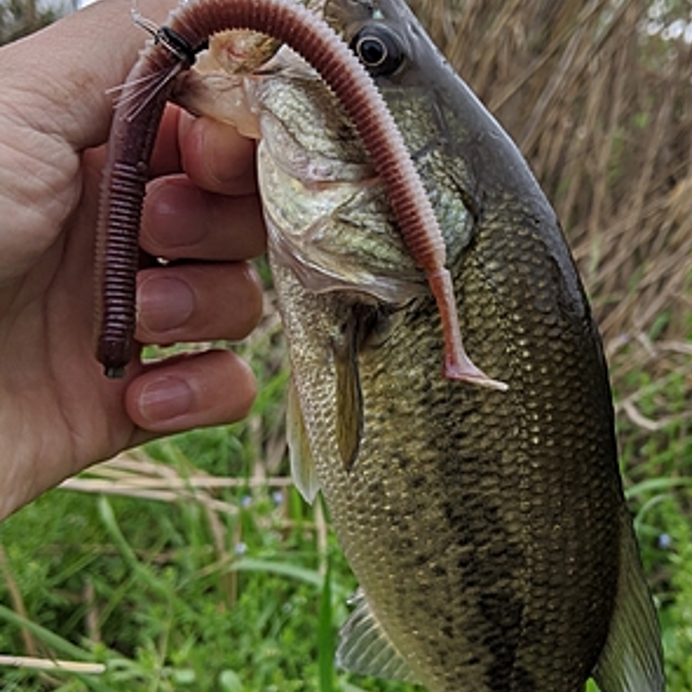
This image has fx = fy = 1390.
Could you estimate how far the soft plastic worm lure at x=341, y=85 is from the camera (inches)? 12.1 inches
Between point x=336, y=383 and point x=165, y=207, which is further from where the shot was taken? point x=165, y=207
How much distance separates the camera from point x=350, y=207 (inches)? 13.3 inches
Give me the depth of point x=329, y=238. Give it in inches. 13.3 inches
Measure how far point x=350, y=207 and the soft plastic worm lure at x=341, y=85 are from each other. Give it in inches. 1.6 inches
